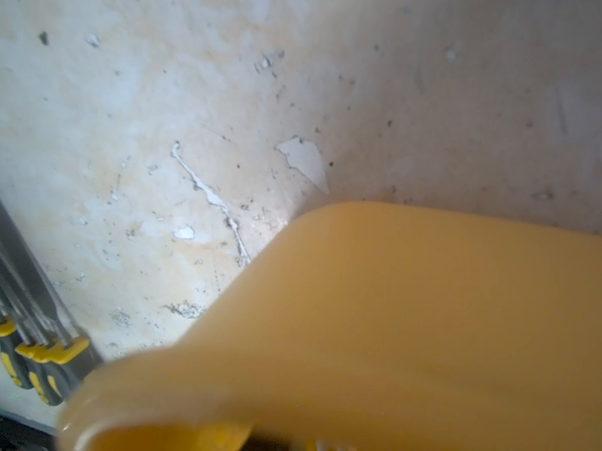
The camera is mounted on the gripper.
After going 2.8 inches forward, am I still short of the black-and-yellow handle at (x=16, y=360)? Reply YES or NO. NO
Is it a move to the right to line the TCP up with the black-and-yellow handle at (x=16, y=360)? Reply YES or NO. NO
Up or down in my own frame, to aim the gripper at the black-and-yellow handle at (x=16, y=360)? down
